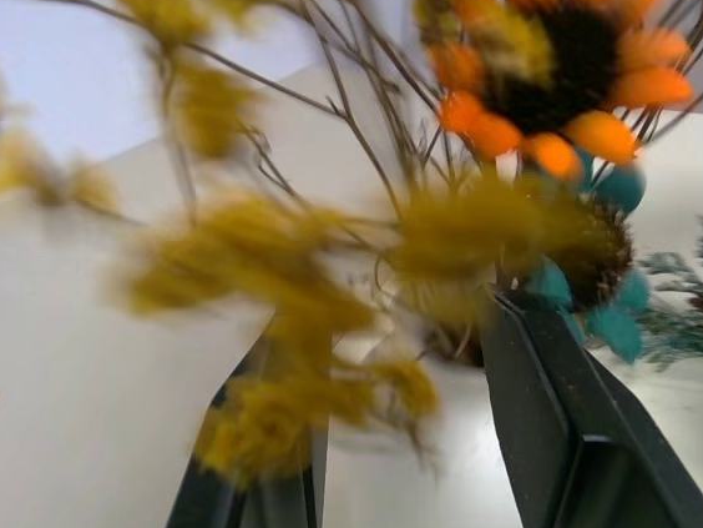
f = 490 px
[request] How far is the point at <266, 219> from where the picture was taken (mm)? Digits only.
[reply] 83
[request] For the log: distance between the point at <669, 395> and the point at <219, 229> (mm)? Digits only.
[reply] 297
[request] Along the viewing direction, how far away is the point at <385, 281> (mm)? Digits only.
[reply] 91
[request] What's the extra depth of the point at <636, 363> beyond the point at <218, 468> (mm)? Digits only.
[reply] 235
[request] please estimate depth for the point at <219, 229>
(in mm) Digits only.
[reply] 82
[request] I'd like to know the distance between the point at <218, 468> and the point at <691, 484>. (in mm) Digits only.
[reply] 60
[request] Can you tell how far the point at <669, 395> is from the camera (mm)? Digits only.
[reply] 278
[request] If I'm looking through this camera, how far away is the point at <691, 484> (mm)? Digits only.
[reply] 60
